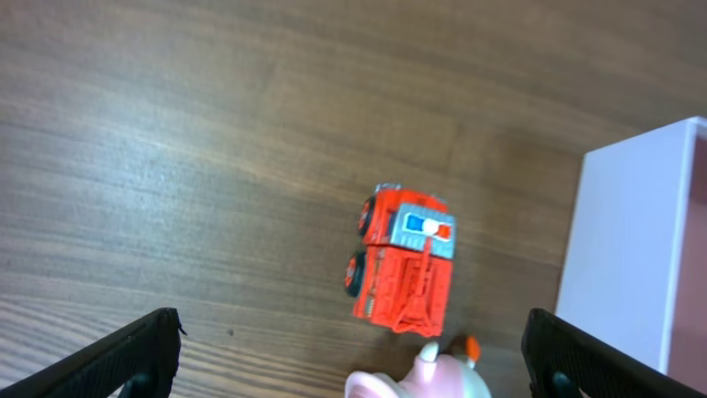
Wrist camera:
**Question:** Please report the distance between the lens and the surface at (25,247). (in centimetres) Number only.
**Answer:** 24.1

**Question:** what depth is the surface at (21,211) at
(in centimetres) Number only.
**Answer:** 24.4

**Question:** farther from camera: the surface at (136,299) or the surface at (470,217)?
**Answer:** surface at (470,217)

